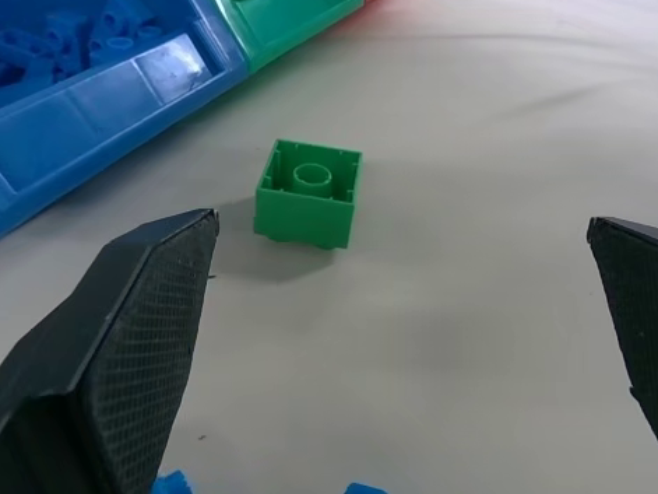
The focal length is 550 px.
The camera sees the green block near (305, 202) at a depth of seven inches.
